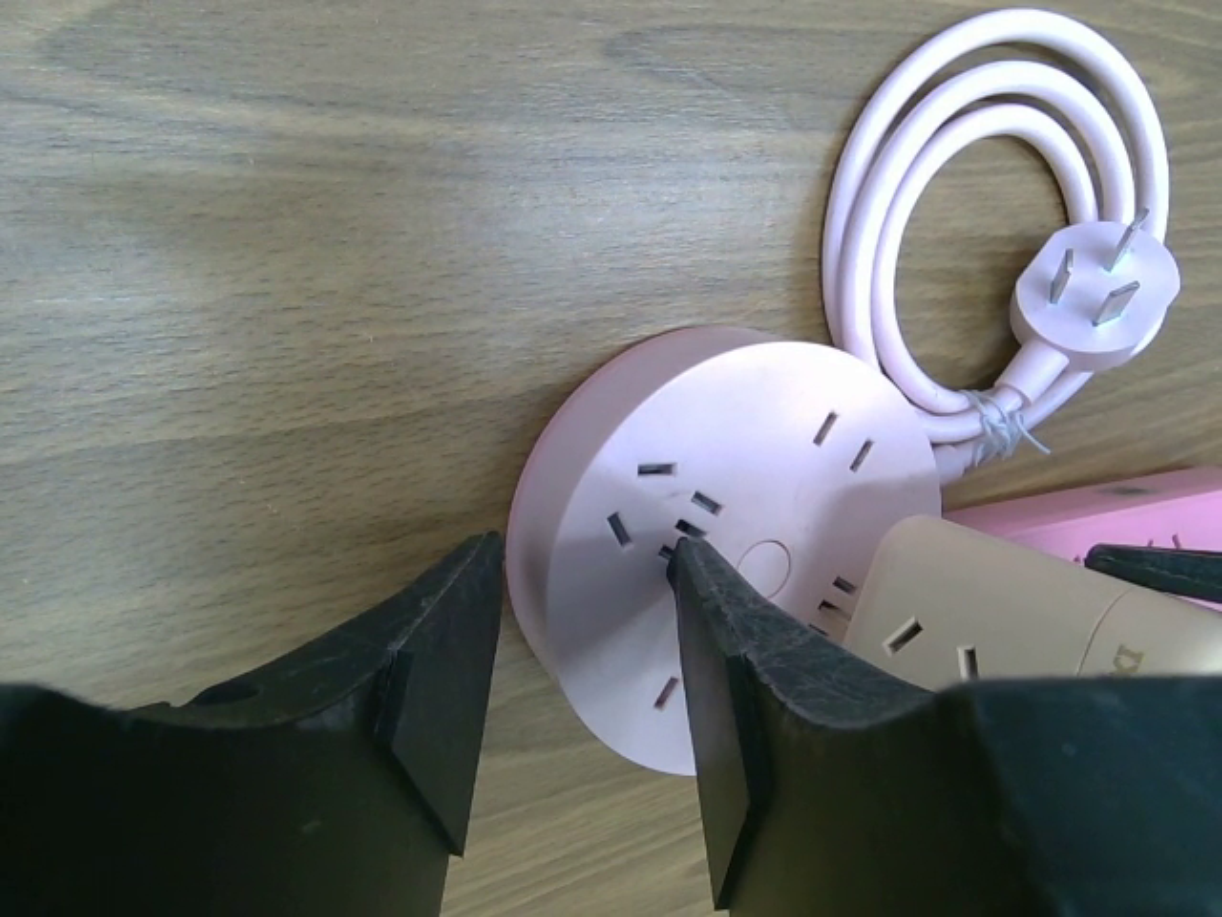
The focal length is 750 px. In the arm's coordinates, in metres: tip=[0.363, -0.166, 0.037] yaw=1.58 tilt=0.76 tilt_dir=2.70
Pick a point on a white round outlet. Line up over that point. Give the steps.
White round outlet: at (770, 447)
Where the gripper would land: (587, 550)
Gap right in the image ≈ 0.038 m
Gap up in the image ≈ 0.019 m
Image right, in the arm's axes = (cos(yaw), sin(yaw)) = (cos(1.58), sin(1.58)) = (-0.009, 1.000)
Image up, in the arm's axes = (-sin(yaw), cos(yaw)) = (-1.000, -0.009)
Move = gap right × image right + gap up × image up = 0.038 × (-0.009, 1.000) + 0.019 × (-1.000, -0.009) = (-0.019, 0.038) m
Target = tip + move = (0.363, -0.166) + (-0.019, 0.038) = (0.344, -0.128) m
Length of the move = √((-0.019)² + 0.038²) = 0.042 m
Already lined up (within 0.02 m)? 0.042 ≥ 0.02, so no
